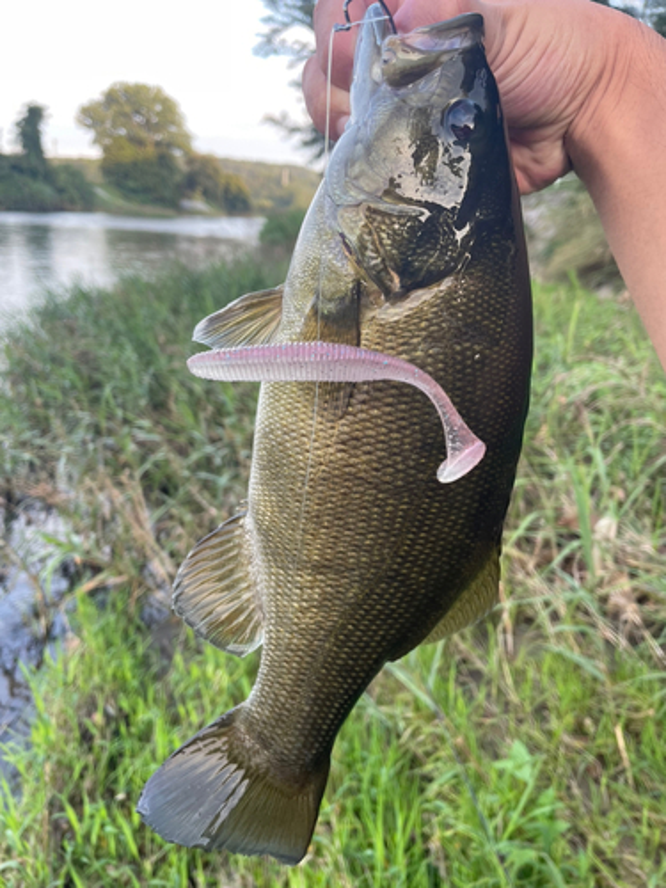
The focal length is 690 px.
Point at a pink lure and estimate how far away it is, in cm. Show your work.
Pixel: (343, 372)
Edge pixels: (190, 357), (482, 443)
Span in the image = sqrt((482 - 190)^2 + (443 - 357)^2) = 304 px
True span ≈ 10.5 cm
Distance = focal length * true span / span in the image = 690 * 10.5 / 304 = 23.8 cm
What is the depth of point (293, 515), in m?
0.334
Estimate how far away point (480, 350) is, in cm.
30.3
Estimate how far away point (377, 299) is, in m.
0.322
